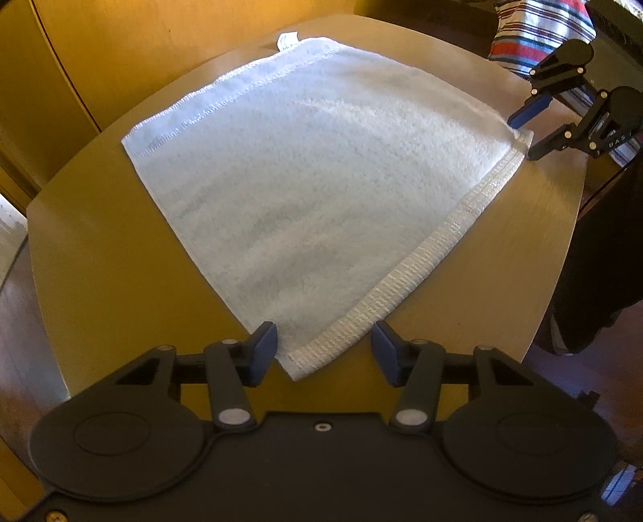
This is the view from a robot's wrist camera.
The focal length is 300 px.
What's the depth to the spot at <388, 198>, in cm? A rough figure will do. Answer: about 21 cm
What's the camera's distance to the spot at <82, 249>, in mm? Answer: about 214 mm
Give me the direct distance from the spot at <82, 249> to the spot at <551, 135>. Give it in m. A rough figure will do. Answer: about 0.46 m
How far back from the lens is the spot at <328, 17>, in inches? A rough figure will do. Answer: about 17 in
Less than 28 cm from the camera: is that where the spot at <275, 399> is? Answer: yes
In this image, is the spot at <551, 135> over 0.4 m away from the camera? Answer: no
